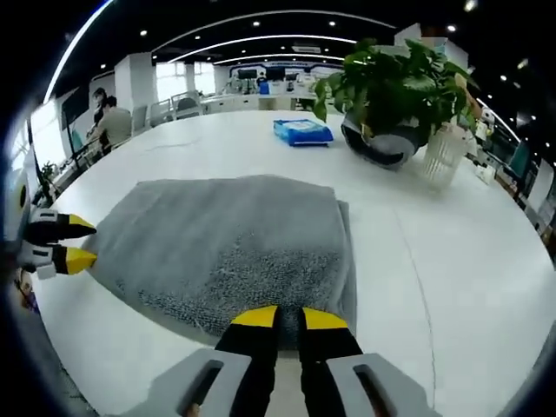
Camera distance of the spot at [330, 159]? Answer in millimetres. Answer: 344
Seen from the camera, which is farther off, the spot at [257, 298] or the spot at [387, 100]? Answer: spot at [387, 100]
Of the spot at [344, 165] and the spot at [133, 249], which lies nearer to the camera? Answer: spot at [133, 249]
